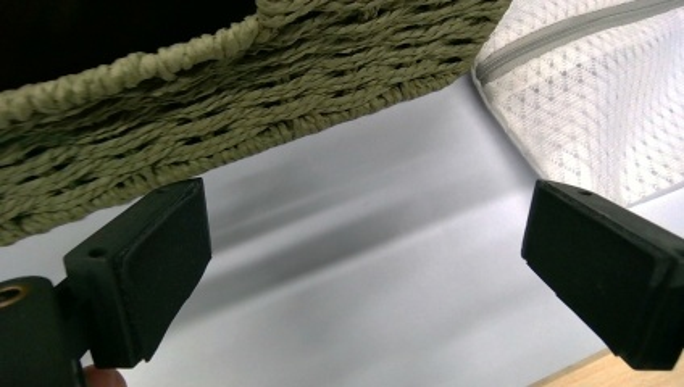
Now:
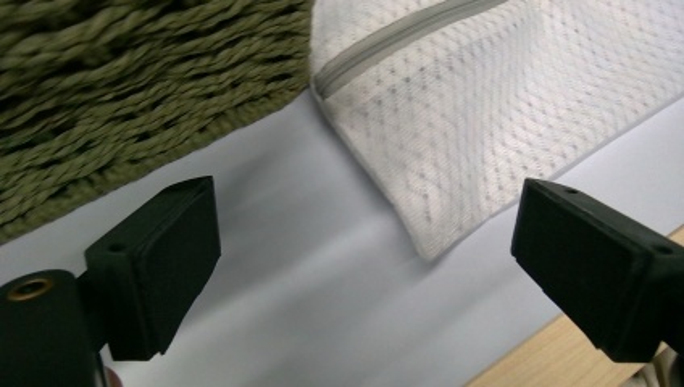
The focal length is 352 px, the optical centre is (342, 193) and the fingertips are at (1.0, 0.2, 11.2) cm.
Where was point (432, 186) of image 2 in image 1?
[584, 166]
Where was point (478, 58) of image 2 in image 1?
[630, 61]
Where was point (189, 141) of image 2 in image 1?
[369, 104]
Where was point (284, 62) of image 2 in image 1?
[465, 45]
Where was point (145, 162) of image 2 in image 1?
[332, 116]
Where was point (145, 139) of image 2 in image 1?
[339, 96]
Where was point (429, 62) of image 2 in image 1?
[586, 59]
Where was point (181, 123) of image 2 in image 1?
[369, 87]
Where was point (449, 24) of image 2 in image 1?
[603, 30]
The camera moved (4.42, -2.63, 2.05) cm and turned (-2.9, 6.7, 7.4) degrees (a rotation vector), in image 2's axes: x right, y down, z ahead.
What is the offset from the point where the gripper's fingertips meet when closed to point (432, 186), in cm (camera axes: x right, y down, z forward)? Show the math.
Same point in image 1: (584, 166)
Lens distortion: small
With the camera's turn undone = (584, 166) rotated by (2.9, -6.7, -7.4) degrees = (523, 124)
Shift in x = 523 − 432 = 91 px
Pixels from centre = 523 − 342 = 181 px
Depth = (focal length × move right − pixels from centre × move ahead) / shift = (352 × 4.42 − 181 × 2.05) / 91 = (1555.84 − 371.05) / 91 = 1184.79 / 91 = 13.0 cm
Right of the camera = (x − centre x) × depth / focal length = (432 − 342) × 13.0 / 352 = 3.3 cm
Down from the camera = (y − centre y) × depth / focal length = (186 − 193) × 13.0 / 352 = -0.3 cm
From the fingertips = (right, down, depth) − fingertips = (3.3, -0.3, 13.0) − (1.0, 0.2, 11.2) = (2.3, -0.5, 1.8) cm
Between the fingers? no
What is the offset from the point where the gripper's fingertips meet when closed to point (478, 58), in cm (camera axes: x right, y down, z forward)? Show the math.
Same point in image 1: (630, 61)
Lens distortion: small
With the camera's turn undone = (630, 61) rotated by (2.9, -6.7, -7.4) degrees = (554, 20)
Shift in x = 554 − 478 = 76 px
Pixels from centre = 554 − 342 = 212 px
Depth = (focal length × move right − pixels from centre × move ahead) / shift = (352 × 4.42 − 212 × 2.05) / 76 = (1555.84 − 434.6) / 76 = 1121.24 / 76 = 14.8 cm
Right of the camera = (x − centre x) × depth / focal length = (478 − 342) × 14.8 / 352 = 5.7 cm
Down from the camera = (y − centre y) × depth / focal length = (58 − 193) × 14.8 / 352 = -5.7 cm
From the fingertips = (right, down, depth) − fingertips = (5.7, -5.7, 14.8) − (1.0, 0.2, 11.2) = (4.7, -5.9, 3.6) cm
Between the fingers? no
